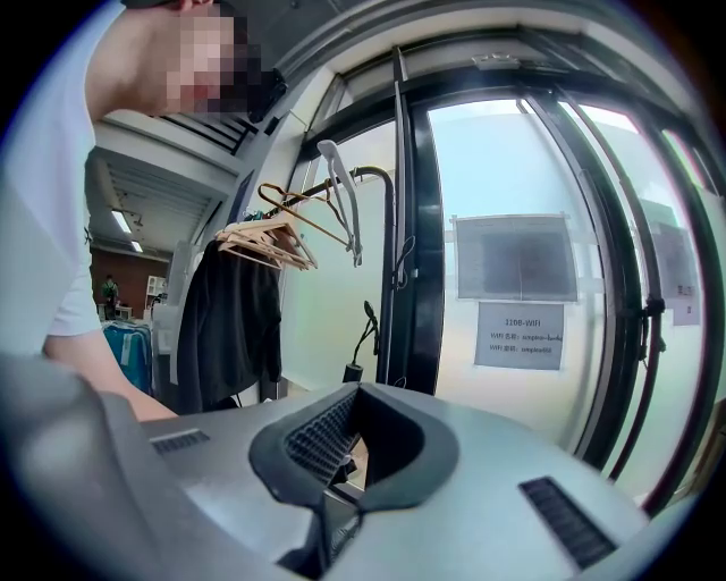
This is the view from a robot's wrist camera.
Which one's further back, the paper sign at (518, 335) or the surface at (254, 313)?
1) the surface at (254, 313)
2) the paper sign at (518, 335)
1)
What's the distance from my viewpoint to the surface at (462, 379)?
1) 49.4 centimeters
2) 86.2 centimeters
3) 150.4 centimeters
1)
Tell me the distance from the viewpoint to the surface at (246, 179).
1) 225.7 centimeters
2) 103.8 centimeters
2)
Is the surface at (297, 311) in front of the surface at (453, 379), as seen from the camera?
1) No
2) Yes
1)
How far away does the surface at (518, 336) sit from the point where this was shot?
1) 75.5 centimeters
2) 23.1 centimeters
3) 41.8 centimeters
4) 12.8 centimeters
3)
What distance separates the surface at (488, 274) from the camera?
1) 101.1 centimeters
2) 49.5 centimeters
2)
